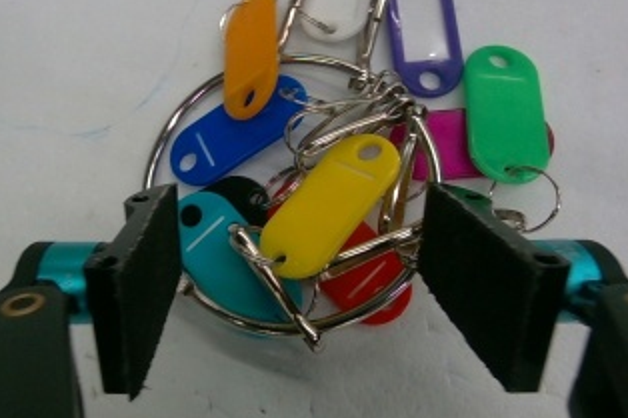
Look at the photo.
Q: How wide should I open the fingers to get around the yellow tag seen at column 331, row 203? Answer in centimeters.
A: 1.9 cm
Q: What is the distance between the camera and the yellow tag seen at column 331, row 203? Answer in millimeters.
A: 113 mm
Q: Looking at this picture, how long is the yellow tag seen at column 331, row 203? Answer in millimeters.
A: 46 mm
